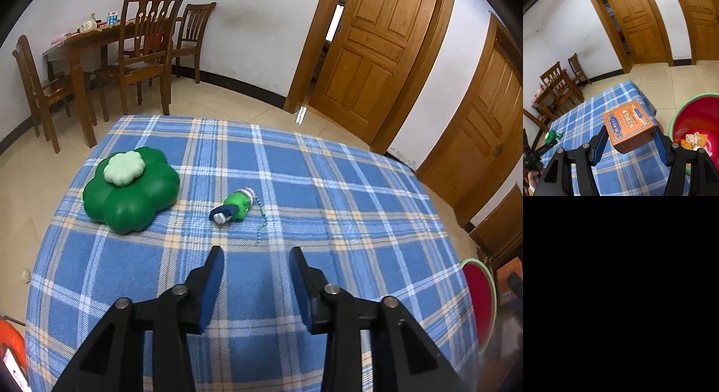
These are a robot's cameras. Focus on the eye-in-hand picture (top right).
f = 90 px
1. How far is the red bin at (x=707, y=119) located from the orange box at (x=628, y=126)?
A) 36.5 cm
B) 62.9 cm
A
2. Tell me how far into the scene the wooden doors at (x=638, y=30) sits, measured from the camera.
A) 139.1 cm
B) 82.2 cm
A
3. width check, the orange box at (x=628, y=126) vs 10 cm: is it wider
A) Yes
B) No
B
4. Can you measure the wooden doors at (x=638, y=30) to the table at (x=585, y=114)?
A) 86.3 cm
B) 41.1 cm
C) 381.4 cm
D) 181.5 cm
D
